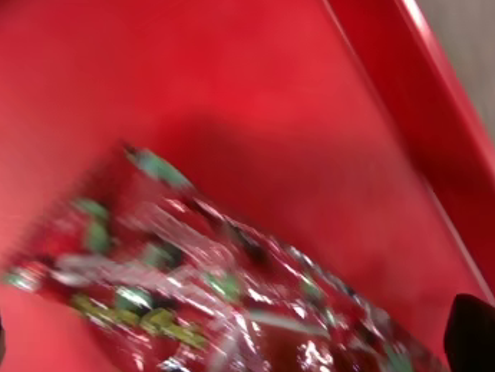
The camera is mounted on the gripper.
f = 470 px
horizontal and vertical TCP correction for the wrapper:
Right: 0.2 centimetres; down: 2.4 centimetres.
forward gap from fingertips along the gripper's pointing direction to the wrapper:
1.9 centimetres.
